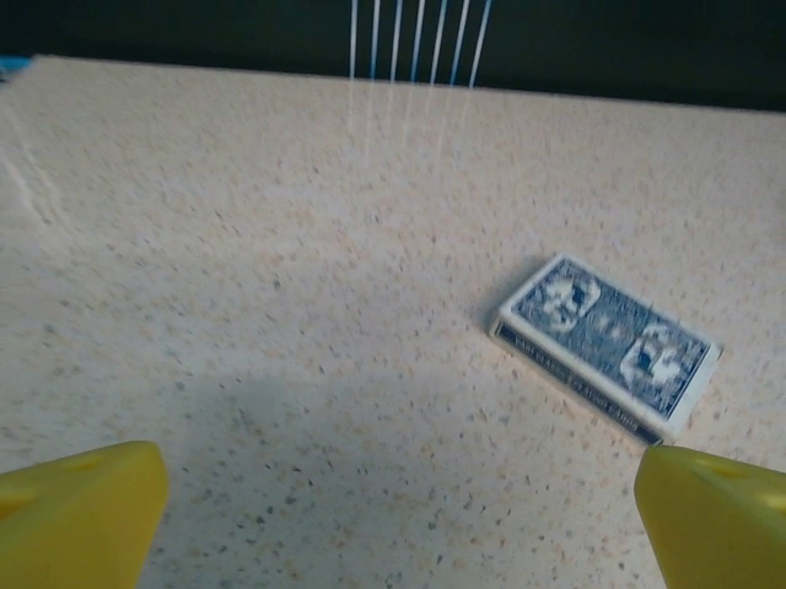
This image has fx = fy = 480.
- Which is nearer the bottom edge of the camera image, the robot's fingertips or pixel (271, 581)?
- Pixel (271, 581).
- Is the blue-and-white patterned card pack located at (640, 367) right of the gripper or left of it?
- Right.
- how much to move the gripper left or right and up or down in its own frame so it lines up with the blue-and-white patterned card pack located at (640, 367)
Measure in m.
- 0.107 metres to the right, 0.052 metres down.
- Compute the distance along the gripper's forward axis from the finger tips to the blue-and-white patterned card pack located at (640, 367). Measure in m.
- 0.108 metres.
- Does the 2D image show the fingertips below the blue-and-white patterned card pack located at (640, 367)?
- Yes.
